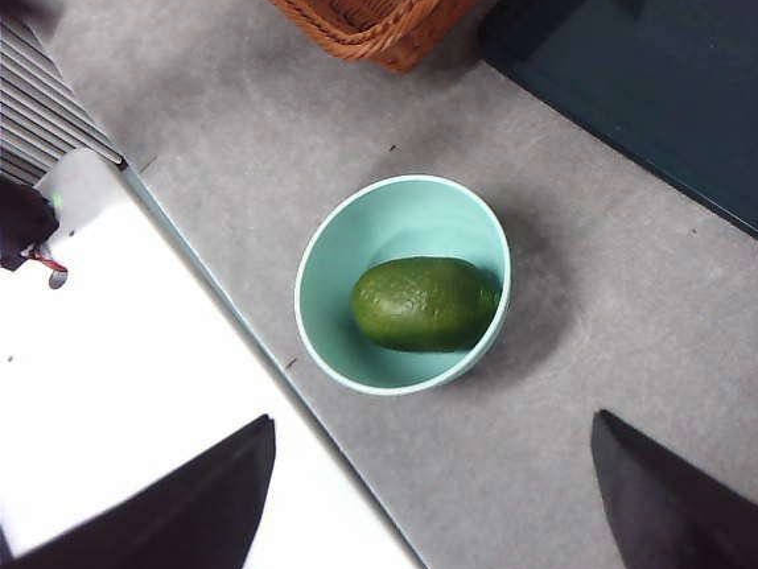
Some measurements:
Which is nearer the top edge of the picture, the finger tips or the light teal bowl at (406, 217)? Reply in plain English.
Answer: The light teal bowl at (406, 217) is nearer the top of the picture than the finger tips.
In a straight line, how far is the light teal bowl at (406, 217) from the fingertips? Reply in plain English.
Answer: The gap between the jaw tips and the light teal bowl is about 9.5 in.
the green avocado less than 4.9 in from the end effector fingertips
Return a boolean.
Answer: false
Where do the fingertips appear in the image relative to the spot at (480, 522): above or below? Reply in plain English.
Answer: In the image, the fingertips are above the spot at (480, 522).
